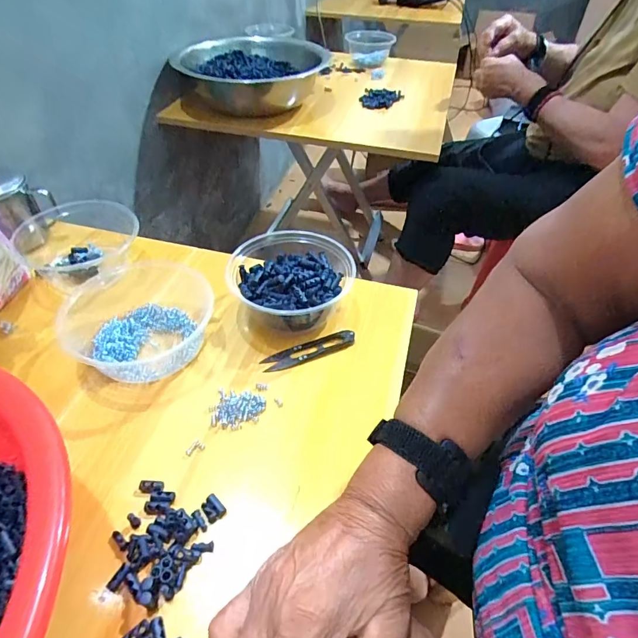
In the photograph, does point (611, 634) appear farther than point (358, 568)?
No

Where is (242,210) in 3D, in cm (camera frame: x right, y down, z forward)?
(-23.3, -33.0, 129.7)

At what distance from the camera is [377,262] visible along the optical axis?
1366 mm

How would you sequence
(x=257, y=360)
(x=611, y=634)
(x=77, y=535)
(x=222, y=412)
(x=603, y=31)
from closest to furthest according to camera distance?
(x=611, y=634)
(x=77, y=535)
(x=222, y=412)
(x=257, y=360)
(x=603, y=31)

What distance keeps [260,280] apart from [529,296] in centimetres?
26.1

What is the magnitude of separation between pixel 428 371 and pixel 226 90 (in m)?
0.739

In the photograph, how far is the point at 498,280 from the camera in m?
0.303

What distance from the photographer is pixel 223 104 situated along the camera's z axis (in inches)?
34.20

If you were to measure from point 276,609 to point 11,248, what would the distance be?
0.467 metres

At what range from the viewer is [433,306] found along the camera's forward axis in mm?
1221

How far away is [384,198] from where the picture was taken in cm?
145.9

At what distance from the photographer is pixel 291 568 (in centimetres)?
24.9

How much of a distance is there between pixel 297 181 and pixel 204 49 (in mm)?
829

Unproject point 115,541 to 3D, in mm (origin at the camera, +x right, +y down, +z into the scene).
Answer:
(-153, 168, 321)

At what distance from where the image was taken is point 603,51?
838mm

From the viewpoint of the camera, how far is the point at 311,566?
0.813 ft

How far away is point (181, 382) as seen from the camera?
16.51 inches

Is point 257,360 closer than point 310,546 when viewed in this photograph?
No

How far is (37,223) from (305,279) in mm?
382

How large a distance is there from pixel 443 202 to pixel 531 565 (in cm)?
77.1

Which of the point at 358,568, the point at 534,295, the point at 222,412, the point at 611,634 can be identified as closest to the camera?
the point at 611,634

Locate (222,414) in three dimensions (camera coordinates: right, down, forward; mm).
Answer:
(-90, 89, 398)

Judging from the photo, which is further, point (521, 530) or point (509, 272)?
point (509, 272)
